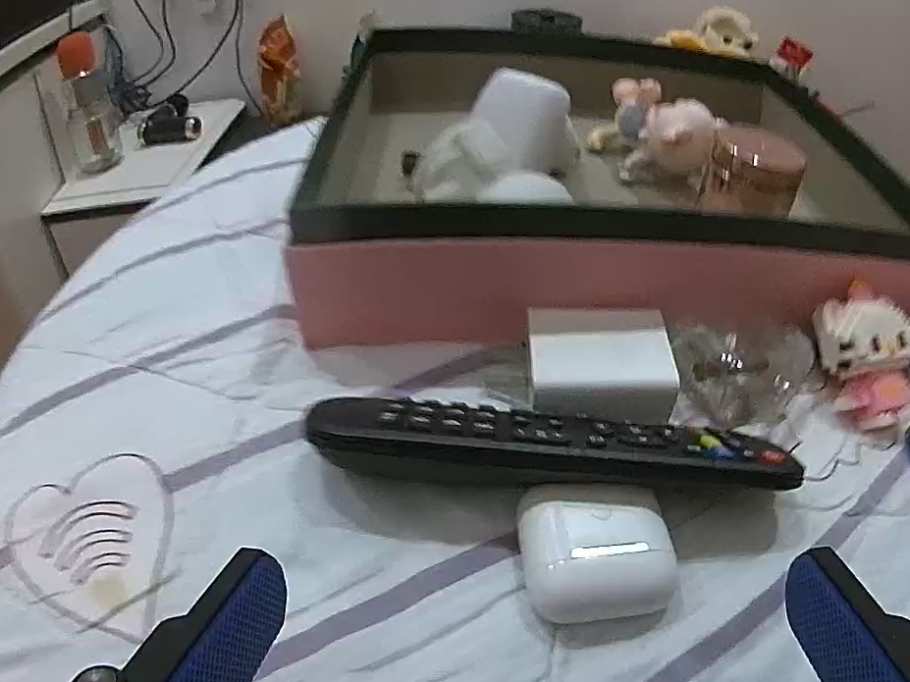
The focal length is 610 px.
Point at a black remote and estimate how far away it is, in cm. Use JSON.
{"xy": [545, 441], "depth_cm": 16.3}
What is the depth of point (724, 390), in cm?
20.7
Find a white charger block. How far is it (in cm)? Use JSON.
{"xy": [603, 361], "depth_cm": 19.8}
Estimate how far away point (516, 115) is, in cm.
26.6
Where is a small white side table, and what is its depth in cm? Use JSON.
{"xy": [151, 165], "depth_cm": 83.7}
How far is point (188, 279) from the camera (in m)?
0.232
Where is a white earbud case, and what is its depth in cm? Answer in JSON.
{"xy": [595, 563], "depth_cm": 15.0}
